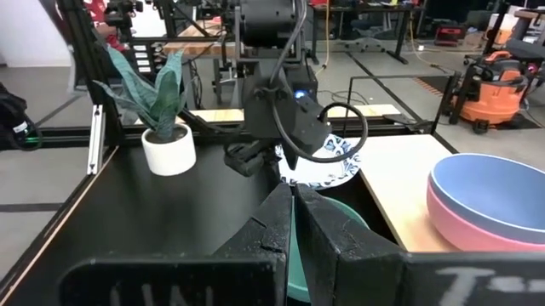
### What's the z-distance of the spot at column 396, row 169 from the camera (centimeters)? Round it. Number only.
51

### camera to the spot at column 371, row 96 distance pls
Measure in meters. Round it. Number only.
3.10

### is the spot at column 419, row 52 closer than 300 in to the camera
Yes.

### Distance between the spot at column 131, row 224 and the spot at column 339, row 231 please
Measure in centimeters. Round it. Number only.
47

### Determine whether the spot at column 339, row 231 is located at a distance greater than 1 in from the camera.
Yes.

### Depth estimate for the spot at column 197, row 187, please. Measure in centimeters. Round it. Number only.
54

